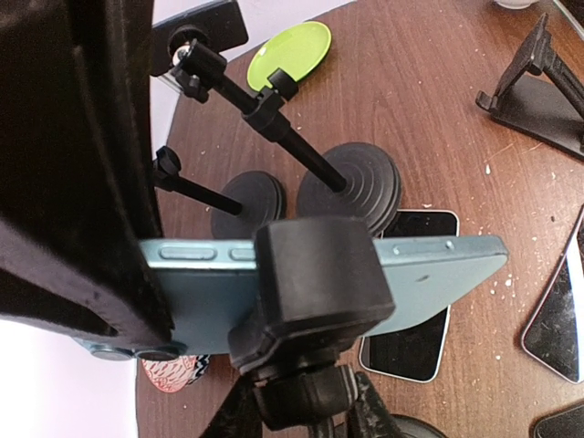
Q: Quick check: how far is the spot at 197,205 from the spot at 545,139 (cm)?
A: 44.8 cm.
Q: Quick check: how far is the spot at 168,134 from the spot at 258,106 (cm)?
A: 50.8 cm.
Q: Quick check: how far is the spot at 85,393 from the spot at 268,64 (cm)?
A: 61.3 cm.
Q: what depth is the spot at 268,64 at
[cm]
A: 45.1 cm.
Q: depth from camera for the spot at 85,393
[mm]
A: 358 mm.
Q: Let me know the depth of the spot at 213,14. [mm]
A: 152 mm.
